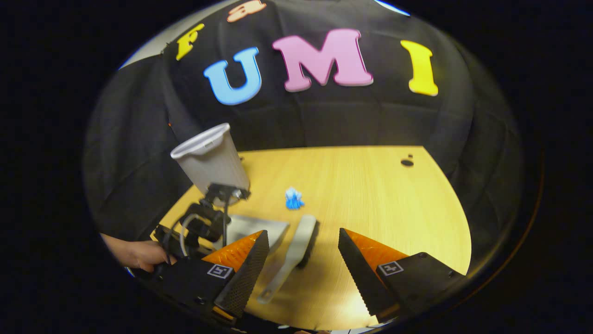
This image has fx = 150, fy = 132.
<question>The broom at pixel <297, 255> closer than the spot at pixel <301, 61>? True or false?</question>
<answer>true</answer>
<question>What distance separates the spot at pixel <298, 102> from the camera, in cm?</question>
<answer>52.6 cm</answer>
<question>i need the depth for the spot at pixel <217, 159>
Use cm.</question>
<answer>37.1 cm</answer>
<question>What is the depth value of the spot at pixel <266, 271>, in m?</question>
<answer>0.256 m</answer>
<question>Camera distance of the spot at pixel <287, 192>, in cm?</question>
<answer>45.1 cm</answer>
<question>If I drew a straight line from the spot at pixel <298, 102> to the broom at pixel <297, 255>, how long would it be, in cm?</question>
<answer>56.5 cm</answer>
